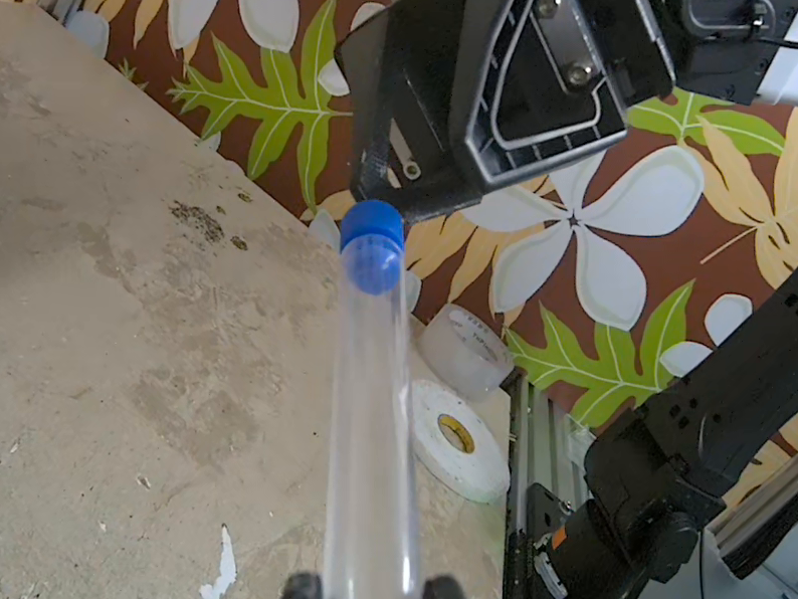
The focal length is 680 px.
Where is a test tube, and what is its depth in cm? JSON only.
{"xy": [370, 583], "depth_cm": 9.1}
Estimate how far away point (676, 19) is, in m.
0.273
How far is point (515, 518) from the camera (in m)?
0.598
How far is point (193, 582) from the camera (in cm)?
35.5
